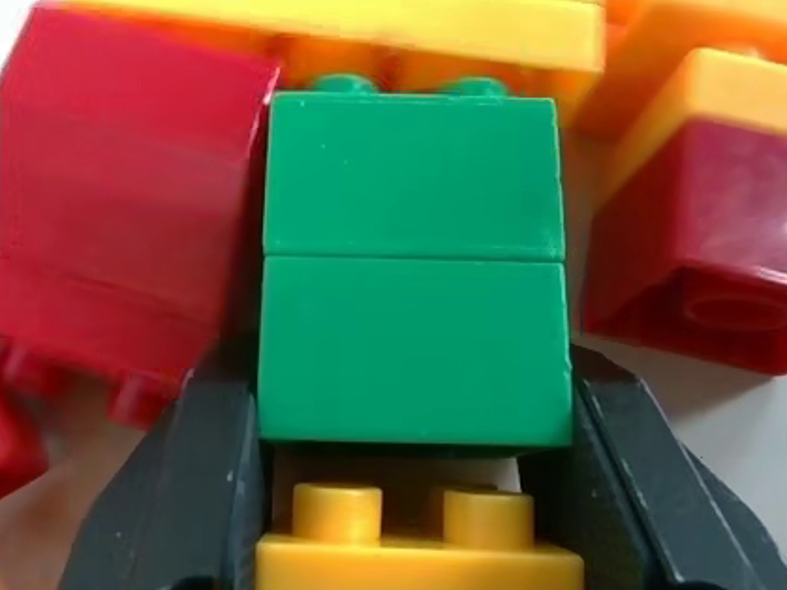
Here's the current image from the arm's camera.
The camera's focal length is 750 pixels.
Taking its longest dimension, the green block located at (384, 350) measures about 3.1 centimetres.
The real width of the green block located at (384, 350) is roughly 1.8 centimetres.
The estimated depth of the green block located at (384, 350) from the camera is 7.5 centimetres.
